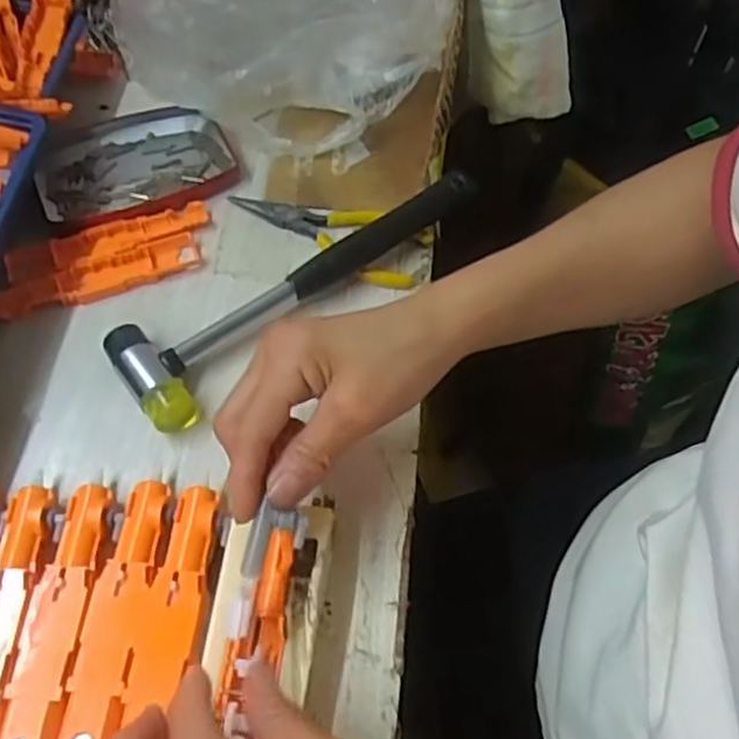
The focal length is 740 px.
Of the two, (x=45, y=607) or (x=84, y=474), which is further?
(x=84, y=474)

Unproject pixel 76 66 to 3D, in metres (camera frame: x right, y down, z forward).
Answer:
(-0.209, -0.217, 0.519)

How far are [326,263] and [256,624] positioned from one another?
0.200m

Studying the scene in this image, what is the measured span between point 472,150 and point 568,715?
40.5cm

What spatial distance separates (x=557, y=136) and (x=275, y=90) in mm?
251

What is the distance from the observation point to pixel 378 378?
0.291 metres

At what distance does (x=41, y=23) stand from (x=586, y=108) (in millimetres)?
411

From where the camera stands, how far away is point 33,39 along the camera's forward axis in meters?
0.476

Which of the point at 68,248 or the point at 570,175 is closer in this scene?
the point at 68,248

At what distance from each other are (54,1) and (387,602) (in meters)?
0.439

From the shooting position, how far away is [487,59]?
499mm

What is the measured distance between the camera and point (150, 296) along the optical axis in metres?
0.431

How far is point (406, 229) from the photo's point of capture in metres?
0.441

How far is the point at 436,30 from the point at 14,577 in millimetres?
400

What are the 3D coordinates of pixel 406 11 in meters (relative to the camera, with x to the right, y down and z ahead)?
(0.024, -0.235, 0.475)

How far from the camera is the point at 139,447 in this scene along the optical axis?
1.255 ft

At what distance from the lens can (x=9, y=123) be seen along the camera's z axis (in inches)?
16.71

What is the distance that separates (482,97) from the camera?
0.518 m

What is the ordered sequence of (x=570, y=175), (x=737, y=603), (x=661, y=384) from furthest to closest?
(x=661, y=384), (x=570, y=175), (x=737, y=603)

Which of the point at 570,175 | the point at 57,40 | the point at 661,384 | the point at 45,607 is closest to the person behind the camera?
the point at 45,607

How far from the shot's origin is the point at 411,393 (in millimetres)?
297

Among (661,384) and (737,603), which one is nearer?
(737,603)

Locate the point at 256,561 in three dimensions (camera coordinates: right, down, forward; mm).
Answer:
(-46, 78, 304)
